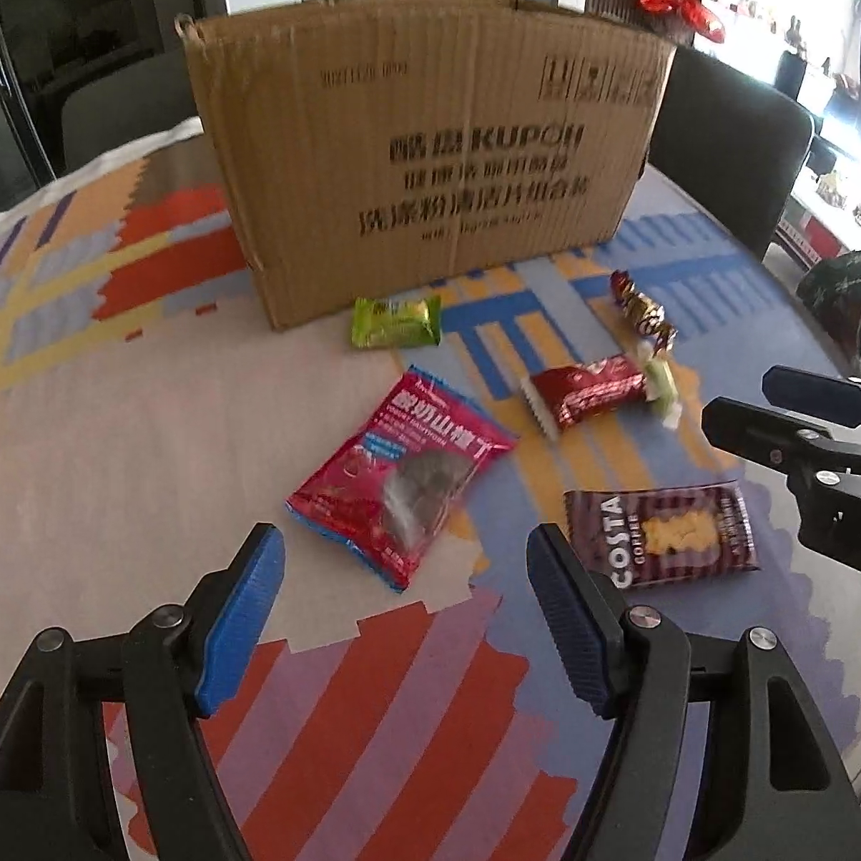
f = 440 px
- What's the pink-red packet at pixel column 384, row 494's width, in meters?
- Approximately 0.046 m
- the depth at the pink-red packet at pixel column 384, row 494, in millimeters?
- Approximately 159 mm
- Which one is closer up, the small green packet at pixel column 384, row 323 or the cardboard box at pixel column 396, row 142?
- The cardboard box
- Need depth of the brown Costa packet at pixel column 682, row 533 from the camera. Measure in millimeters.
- Approximately 150 mm
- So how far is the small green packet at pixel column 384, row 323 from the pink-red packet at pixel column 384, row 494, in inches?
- Approximately 3.4 in
